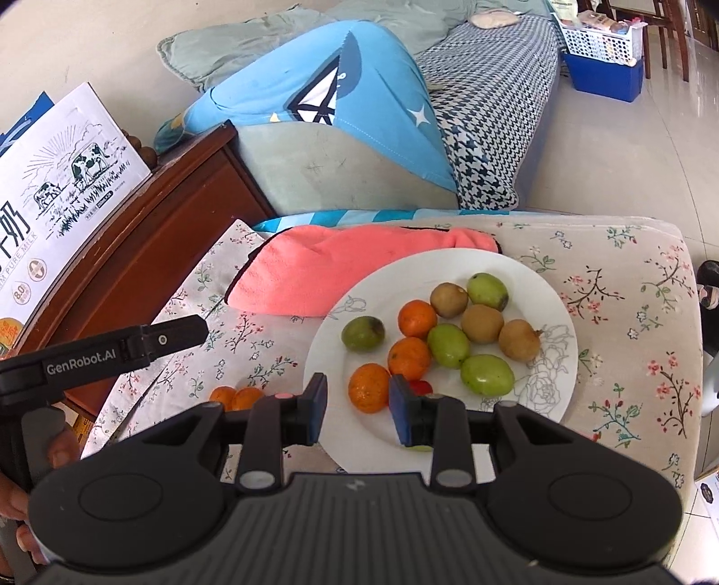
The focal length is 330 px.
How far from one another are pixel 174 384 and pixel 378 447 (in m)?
0.279

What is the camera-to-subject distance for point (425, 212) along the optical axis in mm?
376

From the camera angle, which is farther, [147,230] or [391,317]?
[147,230]

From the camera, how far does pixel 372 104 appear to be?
0.304 metres

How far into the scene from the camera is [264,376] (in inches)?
11.97

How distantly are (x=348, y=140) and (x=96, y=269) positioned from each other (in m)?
0.353

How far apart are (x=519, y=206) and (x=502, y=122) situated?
0.597ft

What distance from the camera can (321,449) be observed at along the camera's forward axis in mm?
229

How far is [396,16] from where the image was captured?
848 mm

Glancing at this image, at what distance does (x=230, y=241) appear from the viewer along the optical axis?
0.475m

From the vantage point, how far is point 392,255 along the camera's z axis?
0.314m

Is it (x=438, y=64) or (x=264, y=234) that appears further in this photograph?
(x=438, y=64)

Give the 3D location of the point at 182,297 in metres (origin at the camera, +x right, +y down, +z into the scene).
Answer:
(-0.239, -0.008, 0.422)

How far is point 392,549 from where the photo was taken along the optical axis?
0.040m

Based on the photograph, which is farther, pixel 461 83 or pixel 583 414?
pixel 461 83

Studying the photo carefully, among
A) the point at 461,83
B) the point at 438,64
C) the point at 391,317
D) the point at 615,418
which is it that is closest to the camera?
the point at 615,418

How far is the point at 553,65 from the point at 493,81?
31.96 inches

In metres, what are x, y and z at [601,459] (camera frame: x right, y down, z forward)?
(0.054, 0.034, 0.052)

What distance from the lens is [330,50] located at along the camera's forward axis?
272mm

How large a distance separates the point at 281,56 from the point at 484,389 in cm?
39.5

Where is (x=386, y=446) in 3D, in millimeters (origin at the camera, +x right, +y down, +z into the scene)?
(21, 94, 206)

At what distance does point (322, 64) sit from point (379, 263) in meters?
0.225

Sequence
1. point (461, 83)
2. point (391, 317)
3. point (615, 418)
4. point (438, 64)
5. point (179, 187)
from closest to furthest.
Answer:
point (615, 418)
point (391, 317)
point (179, 187)
point (461, 83)
point (438, 64)
